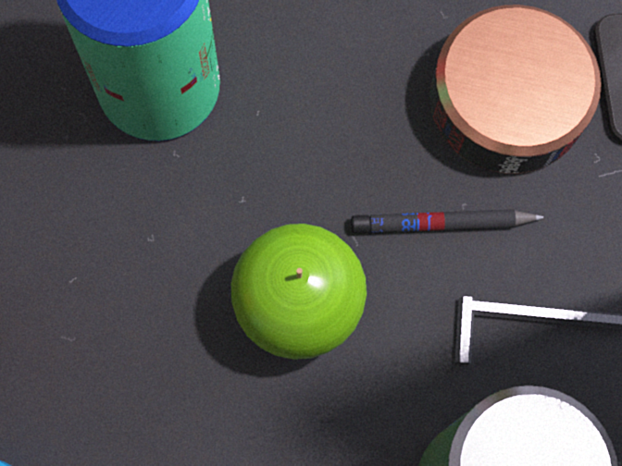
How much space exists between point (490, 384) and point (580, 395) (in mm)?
46

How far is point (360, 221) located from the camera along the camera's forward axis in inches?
22.18

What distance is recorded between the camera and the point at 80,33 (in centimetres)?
47.4

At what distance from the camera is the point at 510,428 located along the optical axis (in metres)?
0.423

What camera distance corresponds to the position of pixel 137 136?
1.892ft

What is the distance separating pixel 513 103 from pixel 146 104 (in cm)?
18.5

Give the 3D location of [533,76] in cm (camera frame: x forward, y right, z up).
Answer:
(56.0, 11.4, 8.0)

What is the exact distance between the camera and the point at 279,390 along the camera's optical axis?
0.548 metres

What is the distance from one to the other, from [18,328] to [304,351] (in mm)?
151

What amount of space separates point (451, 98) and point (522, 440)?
20.0 centimetres

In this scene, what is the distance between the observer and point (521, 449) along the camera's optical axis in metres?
0.421

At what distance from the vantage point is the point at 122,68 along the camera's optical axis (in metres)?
0.493

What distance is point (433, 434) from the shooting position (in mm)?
543

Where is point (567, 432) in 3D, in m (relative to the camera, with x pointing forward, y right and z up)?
(0.423, 0.100, -0.077)

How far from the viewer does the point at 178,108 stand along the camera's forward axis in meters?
0.547

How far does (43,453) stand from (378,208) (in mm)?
210

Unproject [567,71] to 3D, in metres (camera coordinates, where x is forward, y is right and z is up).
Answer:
(0.561, 0.132, 0.083)
